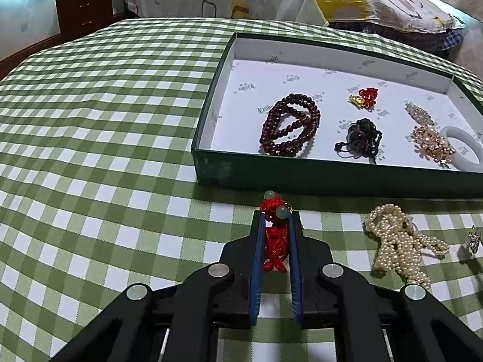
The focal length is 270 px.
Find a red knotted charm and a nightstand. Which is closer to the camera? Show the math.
Red knotted charm: at (277, 233), depth ~ 11.5 cm
Nightstand: at (84, 10), depth ~ 132.9 cm
Comparison: 11.5 < 132.9
Answer: red knotted charm
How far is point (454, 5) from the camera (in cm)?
117.7
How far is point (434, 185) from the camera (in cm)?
17.9
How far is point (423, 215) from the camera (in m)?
0.18
